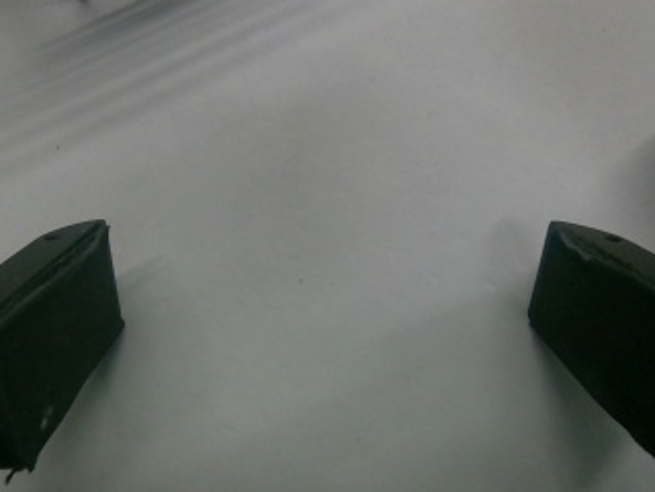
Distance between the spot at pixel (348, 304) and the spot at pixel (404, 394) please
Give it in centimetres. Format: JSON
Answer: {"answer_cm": 2.3}
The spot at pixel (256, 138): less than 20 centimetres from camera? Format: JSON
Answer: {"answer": true}
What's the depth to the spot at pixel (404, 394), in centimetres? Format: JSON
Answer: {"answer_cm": 9.7}
